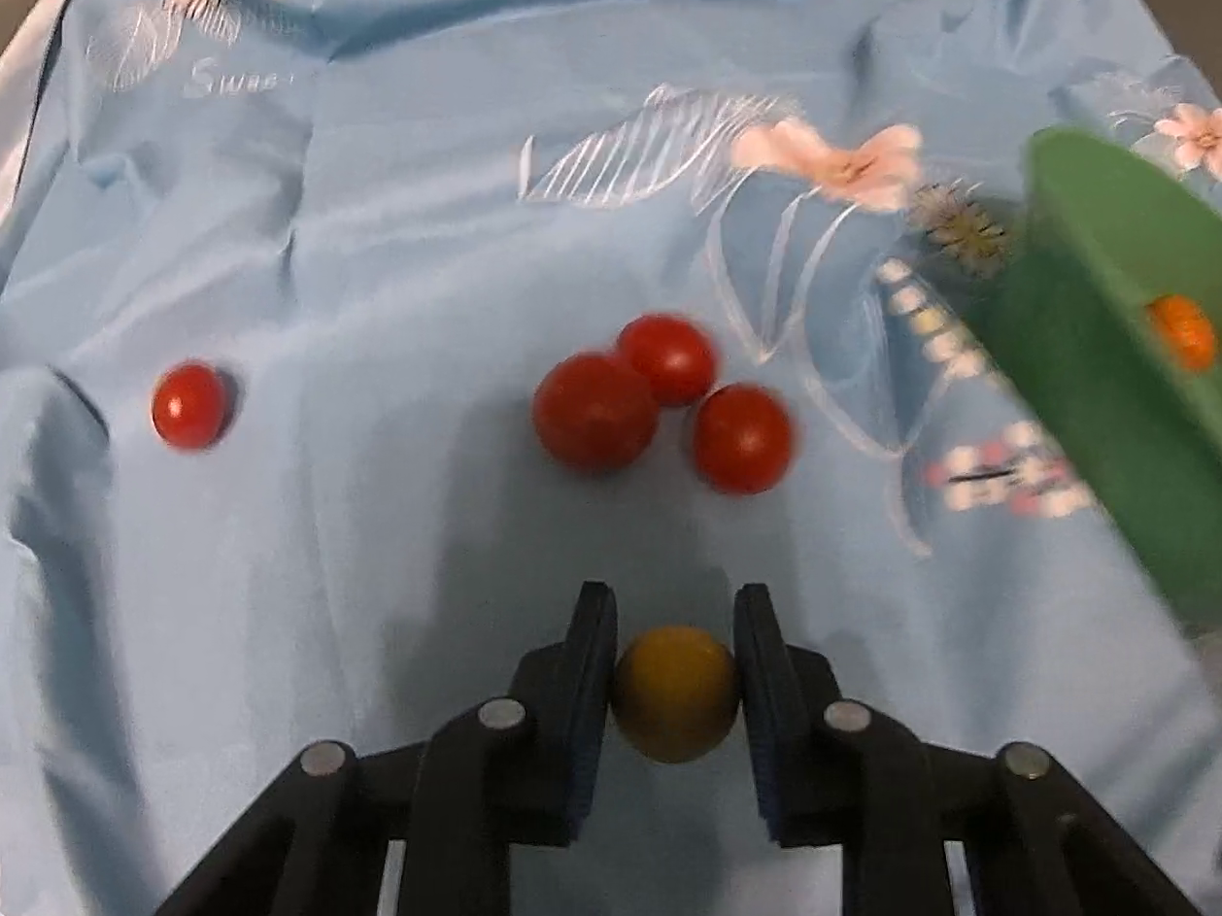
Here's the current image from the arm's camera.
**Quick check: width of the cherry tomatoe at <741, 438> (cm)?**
About 2.6 centimeters

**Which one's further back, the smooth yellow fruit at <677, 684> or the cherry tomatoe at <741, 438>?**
The cherry tomatoe

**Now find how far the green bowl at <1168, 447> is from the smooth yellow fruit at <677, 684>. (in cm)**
About 12.4 centimeters

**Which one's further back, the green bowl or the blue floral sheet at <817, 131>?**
The blue floral sheet

